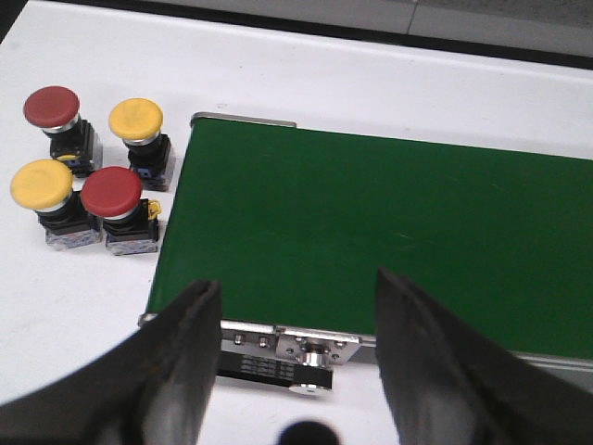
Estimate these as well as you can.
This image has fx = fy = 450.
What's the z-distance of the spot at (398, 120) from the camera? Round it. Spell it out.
seventeen inches
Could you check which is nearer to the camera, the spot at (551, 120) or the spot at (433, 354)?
the spot at (433, 354)
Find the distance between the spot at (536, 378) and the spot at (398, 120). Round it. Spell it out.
fifteen inches
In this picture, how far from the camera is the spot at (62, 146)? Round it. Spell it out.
fourteen inches
